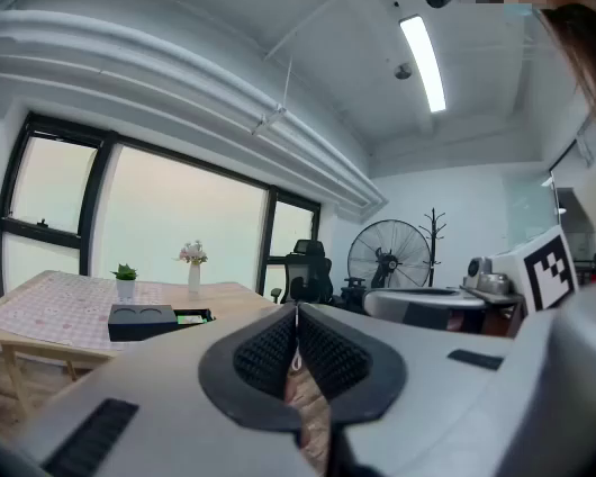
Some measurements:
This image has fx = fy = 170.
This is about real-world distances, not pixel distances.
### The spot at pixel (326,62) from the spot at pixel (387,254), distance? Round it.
Around 2.4 m

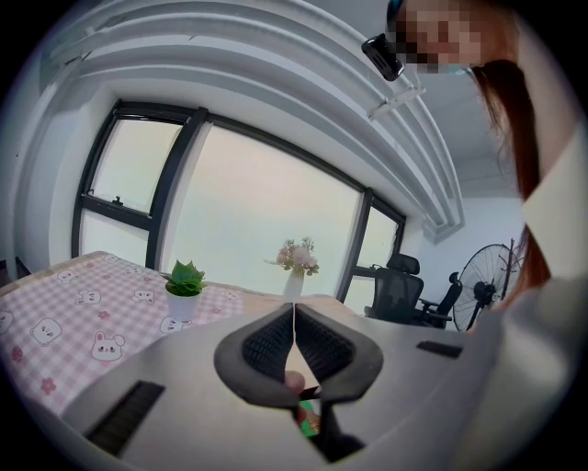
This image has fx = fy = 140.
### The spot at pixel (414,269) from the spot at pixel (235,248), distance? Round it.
Around 1.7 m

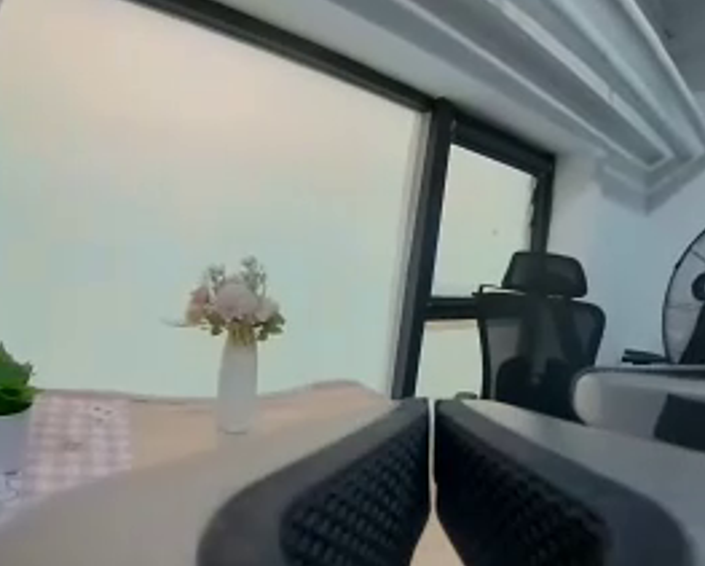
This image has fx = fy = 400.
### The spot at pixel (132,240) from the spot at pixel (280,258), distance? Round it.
Around 0.5 m

